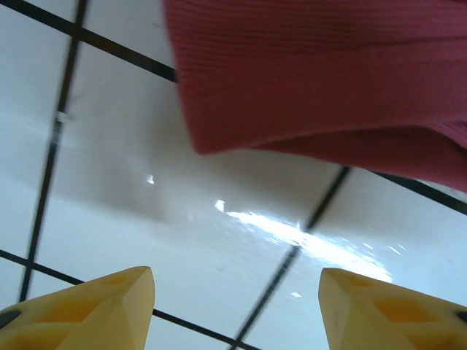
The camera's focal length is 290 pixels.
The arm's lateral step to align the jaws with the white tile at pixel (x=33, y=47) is 67 millimeters to the left.
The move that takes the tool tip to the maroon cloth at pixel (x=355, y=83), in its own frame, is 33 millimeters to the right, 60 millimeters up and 15 millimeters forward.
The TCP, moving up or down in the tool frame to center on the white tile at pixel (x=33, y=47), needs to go 69 millimeters up.
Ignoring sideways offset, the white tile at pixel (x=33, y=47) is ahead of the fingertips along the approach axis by 34 millimeters.
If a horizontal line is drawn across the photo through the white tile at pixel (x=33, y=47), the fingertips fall below it.
